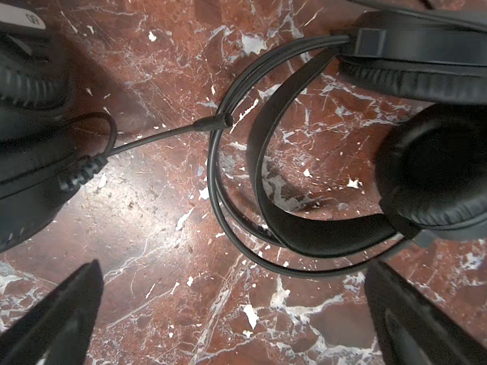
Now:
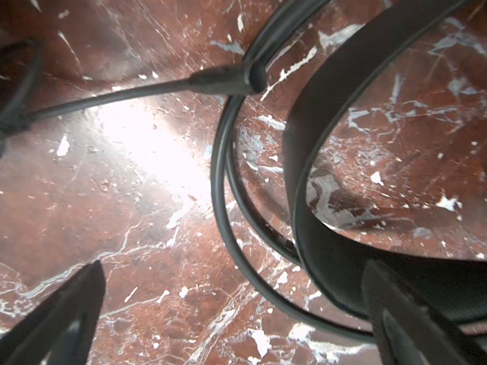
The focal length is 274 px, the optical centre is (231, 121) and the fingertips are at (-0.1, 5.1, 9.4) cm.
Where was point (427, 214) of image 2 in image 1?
[342, 193]
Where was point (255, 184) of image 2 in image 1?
[232, 188]
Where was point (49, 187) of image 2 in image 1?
[91, 211]
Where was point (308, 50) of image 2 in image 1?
[253, 100]
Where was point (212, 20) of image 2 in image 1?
[197, 90]
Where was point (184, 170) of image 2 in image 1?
[185, 186]
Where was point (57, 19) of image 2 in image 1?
[103, 99]
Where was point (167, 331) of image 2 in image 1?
[179, 319]
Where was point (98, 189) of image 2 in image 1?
[126, 208]
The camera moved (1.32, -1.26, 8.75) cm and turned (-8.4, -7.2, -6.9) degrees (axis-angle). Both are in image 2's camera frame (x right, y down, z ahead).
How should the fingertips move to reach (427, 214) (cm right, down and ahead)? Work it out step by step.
Match in image 1: (342, 193)
Lens distortion: small
With the camera's turn undone = (342, 193) rotated by (8.4, 7.2, 6.9) degrees = (373, 169)
Disparity in x = 373 - 427 = -54 px
Pixels from centre = 373 - 231 = 142 px
Depth = (focal length * move right - pixels from centre * move ahead) / disparity = (274 * 1.32 - 142 * 8.75) / (-54) = (361.68 - 1242.5) / (-54) = -880.82 / (-54) = 16.3 cm
Right of the camera ~ 11.7 cm
Down from the camera ~ 5.2 cm
From the fingertips = (right, down, depth) - fingertips = (11.7, 5.2, 16.3) - (-0.1, 5.1, 9.4) = (11.8, 0.1, 6.9) cm
If I closed now, would that point be between the fingertips? no
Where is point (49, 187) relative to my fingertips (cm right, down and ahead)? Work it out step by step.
Match in image 1: (91, 211)
Lens distortion: small
With the camera's turn undone = (91, 211) rotated by (8.4, 7.2, 6.9) degrees = (129, 151)
Disparity in x = 129 - 49 = 80 px
Pixels from centre = 129 - 231 = -102 px
Depth = (focal length * move right - pixels from centre * move ahead) / disparity = (274 * 1.32 - (-102) * 8.75) / 80 = (361.68 - (-892.5)) / 80 = 1254.18 / 80 = 15.7 cm
Right of the camera ~ -10.5 cm
Down from the camera ~ 3.5 cm
From the fingertips = (right, down, depth) - fingertips = (-10.5, 3.5, 15.7) - (-0.1, 5.1, 9.4) = (-10.4, -1.6, 6.3) cm
If I closed now, would that point be between the fingertips? no
